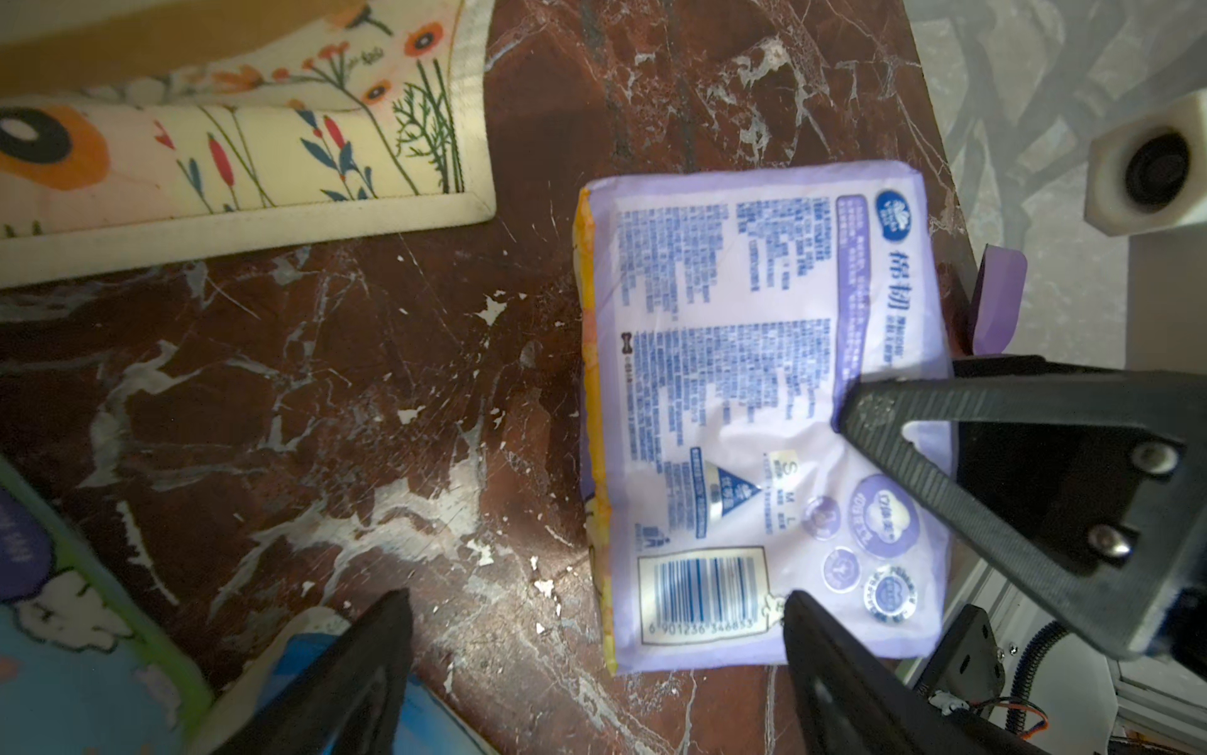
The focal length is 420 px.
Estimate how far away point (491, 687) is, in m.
0.167
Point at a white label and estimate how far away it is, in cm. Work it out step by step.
Pixel: (706, 591)
Edges: (640, 599), (768, 592)
Size in the image = sqrt((768 - 640)^2 + (599 - 592)^2) = 128 px
Physical size: about 3.7 cm
Depth = focal length * physical size / size in the image = 420 * 3.7 / 128 = 12.1 cm
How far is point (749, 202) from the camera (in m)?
0.120
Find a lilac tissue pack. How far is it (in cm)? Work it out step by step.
Pixel: (760, 287)
Edges: (752, 171), (780, 663)
Size in the image = sqrt((780 - 752)^2 + (663 - 171)^2) = 493 px
Physical size: about 13.4 cm
Depth = focal length * physical size / size in the image = 420 * 13.4 / 493 = 11.4 cm
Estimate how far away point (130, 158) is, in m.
0.120
